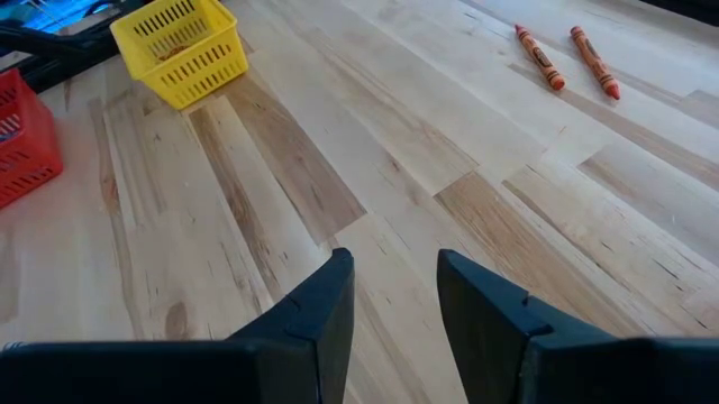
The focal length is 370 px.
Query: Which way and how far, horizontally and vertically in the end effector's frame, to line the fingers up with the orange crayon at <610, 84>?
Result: right 175 mm; up 43 mm
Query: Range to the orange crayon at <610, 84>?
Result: 276 mm
